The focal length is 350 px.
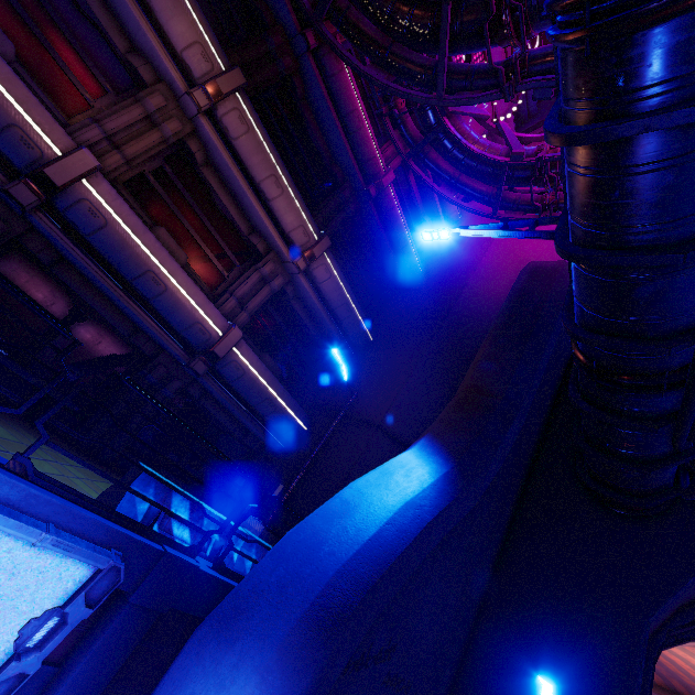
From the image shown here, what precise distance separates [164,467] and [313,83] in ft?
43.5

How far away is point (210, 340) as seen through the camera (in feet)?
32.3

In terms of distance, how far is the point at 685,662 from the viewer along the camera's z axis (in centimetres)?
1888

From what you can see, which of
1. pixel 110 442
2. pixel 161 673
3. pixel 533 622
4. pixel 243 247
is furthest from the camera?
pixel 243 247

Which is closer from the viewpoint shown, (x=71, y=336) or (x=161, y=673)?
(x=71, y=336)

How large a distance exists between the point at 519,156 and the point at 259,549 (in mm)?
14057

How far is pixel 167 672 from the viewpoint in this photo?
380 centimetres

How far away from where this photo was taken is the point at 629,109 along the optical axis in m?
3.40

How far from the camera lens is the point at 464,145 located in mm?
12892

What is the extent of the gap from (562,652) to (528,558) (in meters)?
1.79

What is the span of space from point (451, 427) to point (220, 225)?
8922 millimetres

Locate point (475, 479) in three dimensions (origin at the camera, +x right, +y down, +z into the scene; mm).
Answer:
(2290, 2371, 6311)

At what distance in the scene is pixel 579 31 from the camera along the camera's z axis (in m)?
3.23

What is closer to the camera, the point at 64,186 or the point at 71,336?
the point at 71,336

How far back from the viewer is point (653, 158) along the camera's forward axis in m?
3.55

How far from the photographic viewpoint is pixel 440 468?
621cm

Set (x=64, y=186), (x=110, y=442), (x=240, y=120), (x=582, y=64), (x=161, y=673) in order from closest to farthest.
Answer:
(x=582, y=64) < (x=161, y=673) < (x=64, y=186) < (x=110, y=442) < (x=240, y=120)

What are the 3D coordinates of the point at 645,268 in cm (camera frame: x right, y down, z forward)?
(369, -98, 434)

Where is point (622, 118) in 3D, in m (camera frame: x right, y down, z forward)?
(2.68, -2.23, 3.43)

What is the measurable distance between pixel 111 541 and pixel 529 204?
15701mm

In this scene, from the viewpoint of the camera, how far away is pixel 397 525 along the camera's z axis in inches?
194

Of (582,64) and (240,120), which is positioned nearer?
(582,64)

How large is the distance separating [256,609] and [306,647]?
71cm
